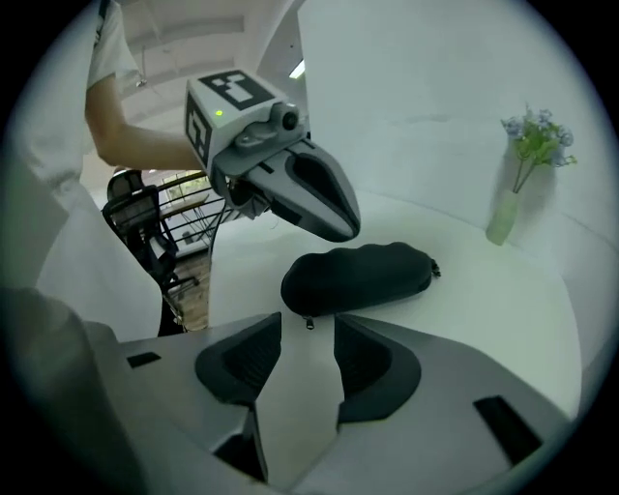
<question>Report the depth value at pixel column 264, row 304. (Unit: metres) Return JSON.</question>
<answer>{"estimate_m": 0.166}</answer>
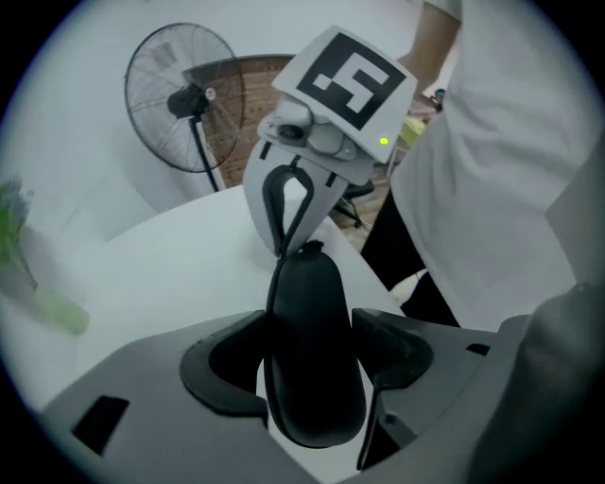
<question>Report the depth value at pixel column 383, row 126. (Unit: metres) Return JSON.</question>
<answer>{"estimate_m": 0.069}</answer>
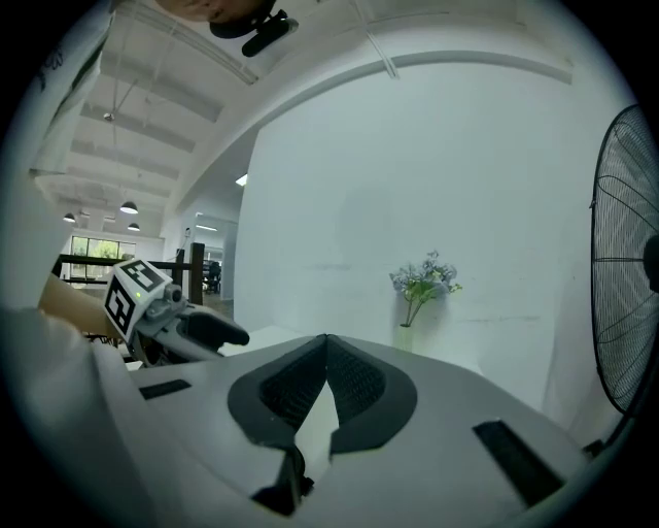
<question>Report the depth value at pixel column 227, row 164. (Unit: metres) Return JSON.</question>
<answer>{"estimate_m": 1.395}</answer>
